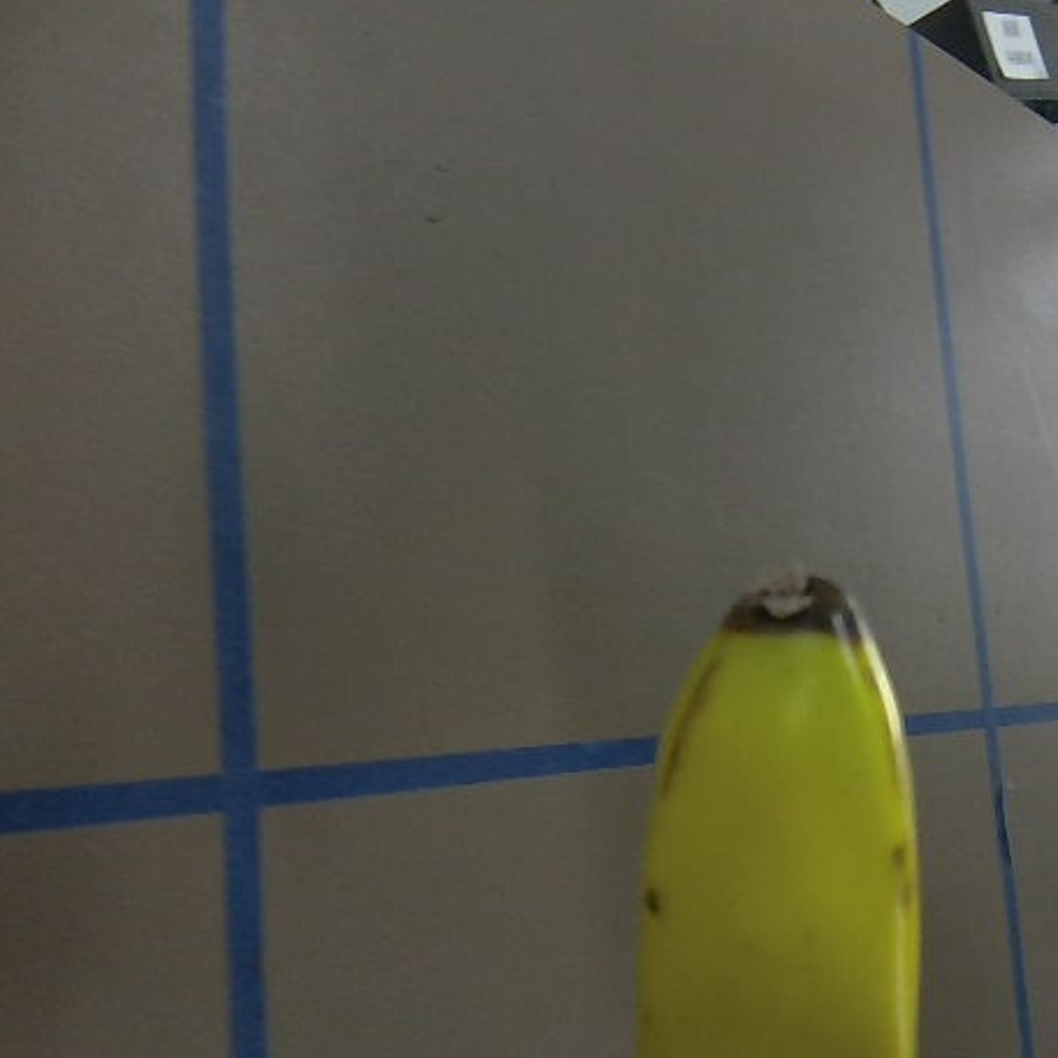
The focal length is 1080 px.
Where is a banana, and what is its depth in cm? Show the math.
Pixel: (780, 852)
Edge pixels: (650, 835), (915, 835)
Size in pixels = 915 − 650 = 265 px
Physical size ≈ 3.0 cm
Distance = focal length × physical size ÷ size in pixels = 1080 × 3.0 ÷ 265 = 12.2 cm
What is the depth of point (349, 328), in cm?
34.1
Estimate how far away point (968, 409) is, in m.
0.602
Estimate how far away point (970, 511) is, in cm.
58.8
